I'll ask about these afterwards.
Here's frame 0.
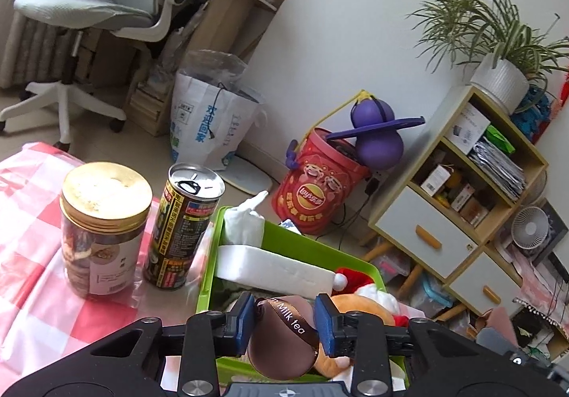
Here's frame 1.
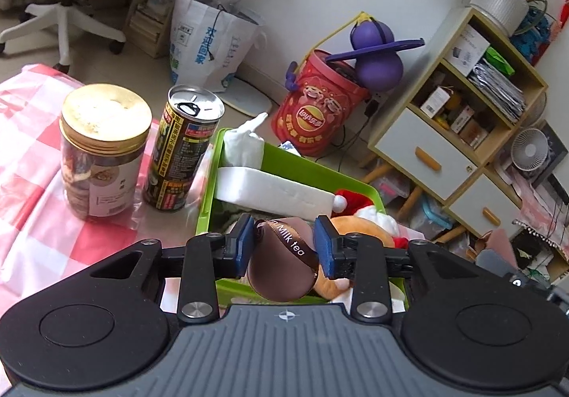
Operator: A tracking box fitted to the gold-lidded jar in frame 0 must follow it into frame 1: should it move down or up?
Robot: Up.
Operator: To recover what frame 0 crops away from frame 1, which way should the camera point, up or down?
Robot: Down.
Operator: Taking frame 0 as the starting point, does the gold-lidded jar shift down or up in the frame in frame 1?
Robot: Up.
